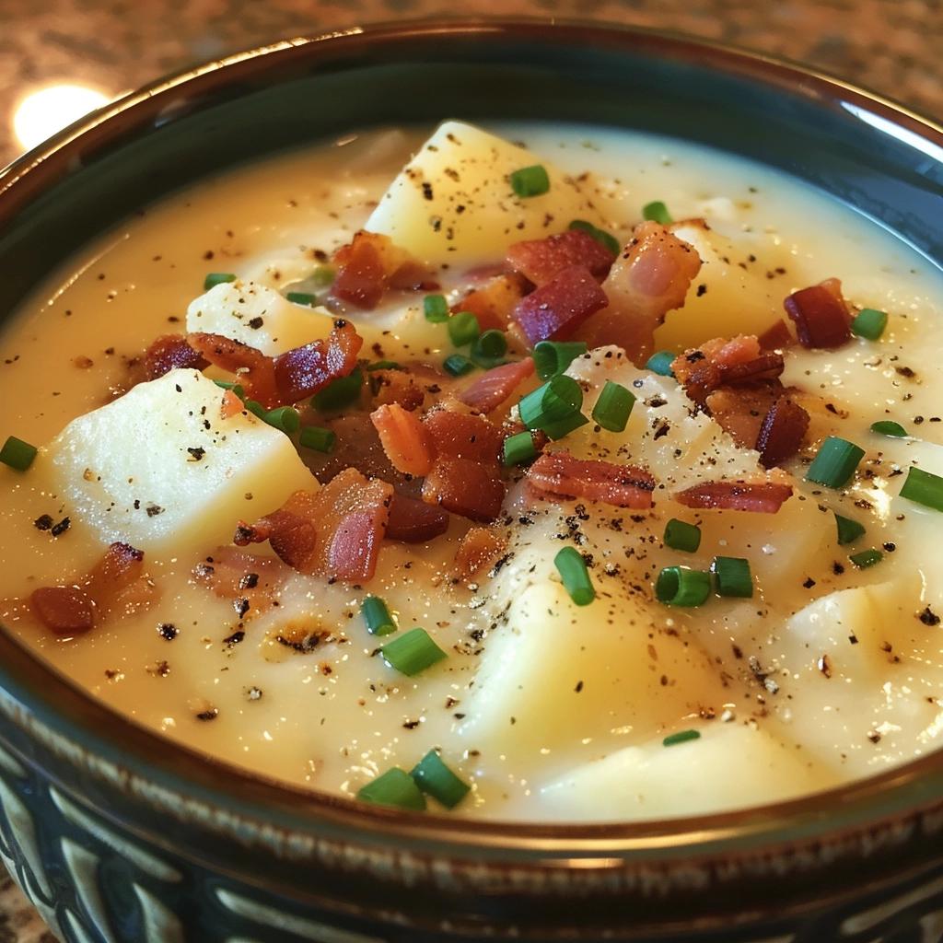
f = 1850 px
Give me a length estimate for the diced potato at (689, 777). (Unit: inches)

Best guess, 1.3 in.

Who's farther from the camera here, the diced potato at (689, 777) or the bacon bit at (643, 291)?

The bacon bit is more distant.

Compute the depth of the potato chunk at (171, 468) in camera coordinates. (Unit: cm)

About 24.6 cm.

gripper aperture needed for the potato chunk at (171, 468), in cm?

Approximately 3.4 cm.

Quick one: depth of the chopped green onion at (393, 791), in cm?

About 21.0 cm from the camera.

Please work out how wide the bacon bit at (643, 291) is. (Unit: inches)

The bacon bit at (643, 291): about 0.4 in.

